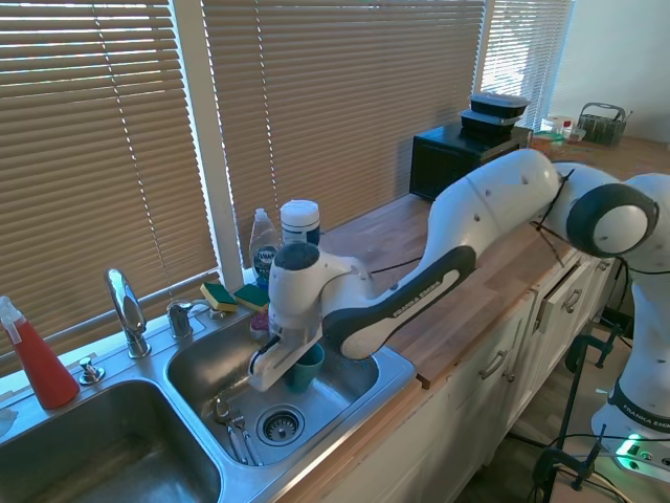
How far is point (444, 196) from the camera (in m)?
0.637
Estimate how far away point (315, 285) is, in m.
0.662
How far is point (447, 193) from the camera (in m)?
0.635
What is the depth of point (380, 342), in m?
0.631
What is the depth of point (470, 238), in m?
0.604
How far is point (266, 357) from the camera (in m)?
0.714
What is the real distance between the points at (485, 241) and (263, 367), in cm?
40.9
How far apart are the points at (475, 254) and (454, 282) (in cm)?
5.1
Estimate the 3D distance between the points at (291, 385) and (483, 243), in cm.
48.1
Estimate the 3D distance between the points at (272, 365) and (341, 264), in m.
0.213
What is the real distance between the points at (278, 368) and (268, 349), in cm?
5.8
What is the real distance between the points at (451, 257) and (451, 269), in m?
0.019
